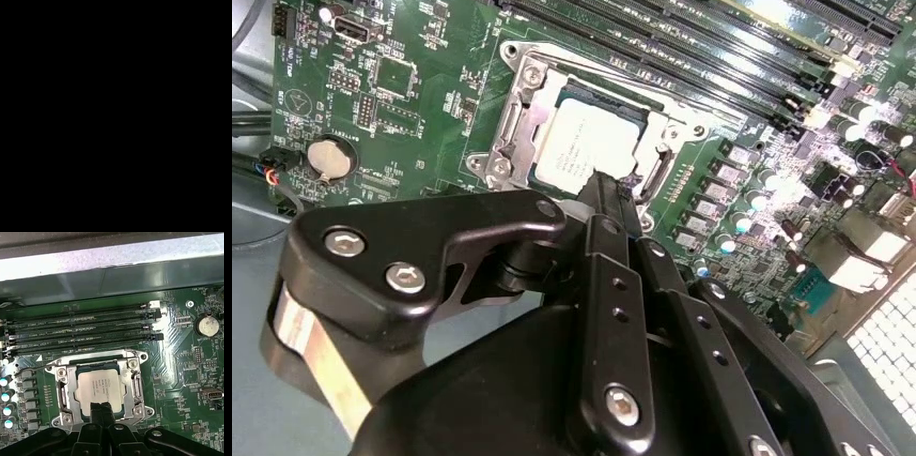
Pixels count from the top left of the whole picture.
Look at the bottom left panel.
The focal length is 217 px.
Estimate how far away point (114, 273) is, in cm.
12.5
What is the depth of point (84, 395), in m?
0.21
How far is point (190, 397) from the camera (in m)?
0.22
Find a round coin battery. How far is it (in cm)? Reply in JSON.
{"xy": [206, 324], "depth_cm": 20.9}
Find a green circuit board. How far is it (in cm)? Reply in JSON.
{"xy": [176, 374], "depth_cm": 21.6}
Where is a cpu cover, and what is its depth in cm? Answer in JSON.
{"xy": [67, 394], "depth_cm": 20.9}
